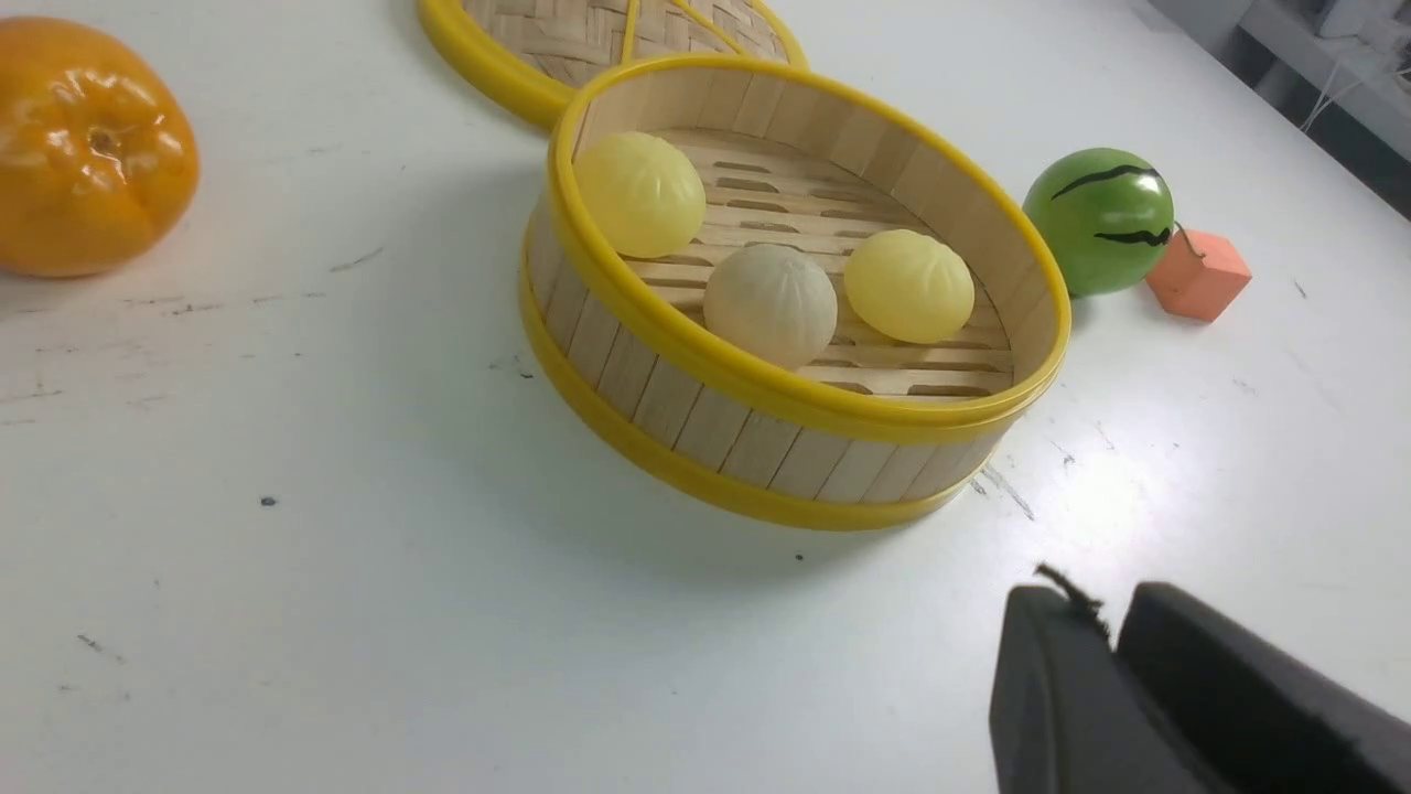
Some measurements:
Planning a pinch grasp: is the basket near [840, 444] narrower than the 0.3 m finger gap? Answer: Yes.
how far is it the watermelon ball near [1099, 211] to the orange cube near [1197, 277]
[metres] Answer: 0.09 m.
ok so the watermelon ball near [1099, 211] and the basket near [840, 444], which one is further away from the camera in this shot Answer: The watermelon ball.
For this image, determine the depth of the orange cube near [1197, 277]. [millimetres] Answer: 560 mm.
